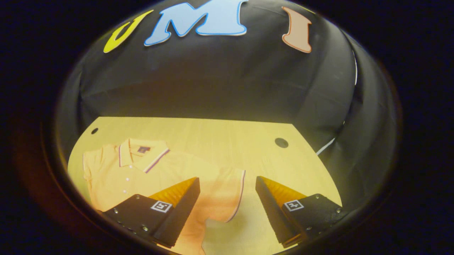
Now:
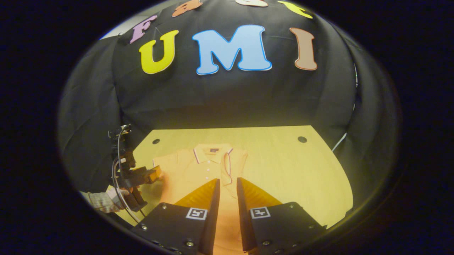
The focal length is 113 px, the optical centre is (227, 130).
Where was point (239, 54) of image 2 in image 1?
[203, 18]
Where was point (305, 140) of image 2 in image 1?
[284, 143]
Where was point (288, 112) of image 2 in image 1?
[263, 101]
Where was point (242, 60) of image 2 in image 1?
[204, 24]
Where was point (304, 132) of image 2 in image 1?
[282, 132]
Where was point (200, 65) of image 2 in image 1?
[151, 35]
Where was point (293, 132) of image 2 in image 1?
[267, 131]
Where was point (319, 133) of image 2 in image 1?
[302, 134]
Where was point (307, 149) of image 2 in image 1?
[288, 158]
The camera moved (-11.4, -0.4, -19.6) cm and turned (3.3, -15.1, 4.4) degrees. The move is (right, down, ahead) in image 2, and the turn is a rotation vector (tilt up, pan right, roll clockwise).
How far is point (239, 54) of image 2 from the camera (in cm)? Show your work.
Match in image 1: (203, 18)
Lens distortion: too large to triangulate
Depth by eye: about 40.9 cm
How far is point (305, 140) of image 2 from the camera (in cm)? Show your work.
Match in image 1: (284, 143)
Lens distortion: too large to triangulate
Depth by eye: about 49.4 cm
